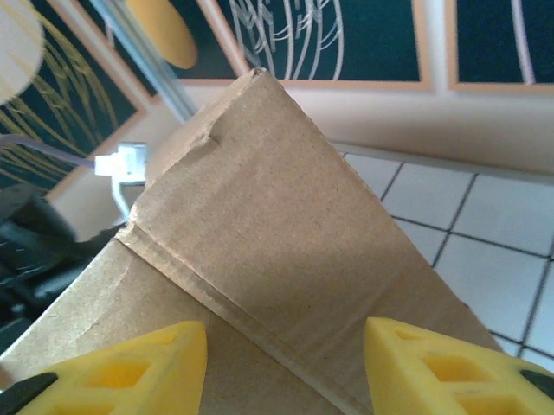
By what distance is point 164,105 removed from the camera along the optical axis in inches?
32.26

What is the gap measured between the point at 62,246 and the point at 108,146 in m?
0.530

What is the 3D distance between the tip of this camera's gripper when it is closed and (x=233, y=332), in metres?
0.014

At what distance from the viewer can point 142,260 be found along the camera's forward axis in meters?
0.086

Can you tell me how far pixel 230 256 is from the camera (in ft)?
0.296

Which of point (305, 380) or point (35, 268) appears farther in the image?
point (35, 268)

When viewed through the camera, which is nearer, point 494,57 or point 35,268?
point 35,268

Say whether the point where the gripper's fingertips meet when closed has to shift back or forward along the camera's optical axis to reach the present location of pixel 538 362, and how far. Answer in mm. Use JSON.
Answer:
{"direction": "forward", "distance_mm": 212}

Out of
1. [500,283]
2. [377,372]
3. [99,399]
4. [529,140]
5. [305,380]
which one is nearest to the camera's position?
[99,399]

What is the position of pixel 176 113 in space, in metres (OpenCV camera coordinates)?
(-0.249, -0.241, 0.843)

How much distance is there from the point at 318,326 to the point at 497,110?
0.421 metres

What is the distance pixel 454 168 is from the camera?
471 mm

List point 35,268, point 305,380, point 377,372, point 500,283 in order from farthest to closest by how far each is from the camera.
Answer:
point 500,283 > point 35,268 > point 305,380 > point 377,372

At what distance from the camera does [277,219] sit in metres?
0.091

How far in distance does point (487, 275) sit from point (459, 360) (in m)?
0.356

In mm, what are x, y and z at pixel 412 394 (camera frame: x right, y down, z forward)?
(24, 33, 61)

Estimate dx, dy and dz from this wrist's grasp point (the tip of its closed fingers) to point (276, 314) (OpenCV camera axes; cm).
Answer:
(-0.2, -0.5, 0.3)

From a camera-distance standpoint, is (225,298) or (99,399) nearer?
(99,399)

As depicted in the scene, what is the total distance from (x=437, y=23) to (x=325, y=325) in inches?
15.43

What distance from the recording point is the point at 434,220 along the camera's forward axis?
433mm

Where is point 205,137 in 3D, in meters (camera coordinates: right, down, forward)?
(-0.018, -0.018, 0.085)

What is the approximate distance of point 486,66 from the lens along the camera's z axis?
37.3 centimetres

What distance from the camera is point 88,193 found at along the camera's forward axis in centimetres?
73.4

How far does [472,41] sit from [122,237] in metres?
0.417

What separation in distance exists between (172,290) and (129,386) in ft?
0.078

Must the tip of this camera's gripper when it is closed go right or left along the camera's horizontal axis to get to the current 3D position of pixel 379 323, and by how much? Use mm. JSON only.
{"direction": "right", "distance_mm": 23}

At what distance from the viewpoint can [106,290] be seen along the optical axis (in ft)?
0.286
